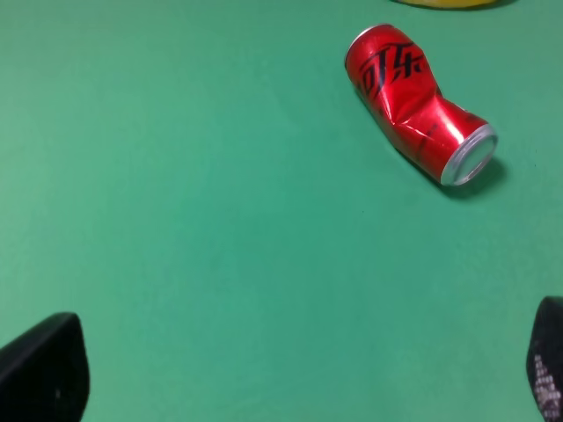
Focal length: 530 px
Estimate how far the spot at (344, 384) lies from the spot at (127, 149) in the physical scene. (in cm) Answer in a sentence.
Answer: From the spot at (127, 149) to the spot at (344, 384) it is 25.6cm.
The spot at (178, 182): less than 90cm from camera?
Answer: yes
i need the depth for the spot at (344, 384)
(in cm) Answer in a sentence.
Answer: The range from the camera to the spot at (344, 384) is 33.6cm.
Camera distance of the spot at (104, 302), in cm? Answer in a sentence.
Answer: Along the camera's viewing axis, the spot at (104, 302) is 37.1cm out.
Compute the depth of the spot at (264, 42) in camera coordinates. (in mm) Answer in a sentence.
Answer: Along the camera's viewing axis, the spot at (264, 42) is 508mm out.
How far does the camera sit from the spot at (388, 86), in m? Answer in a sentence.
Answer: The depth of the spot at (388, 86) is 0.414m.
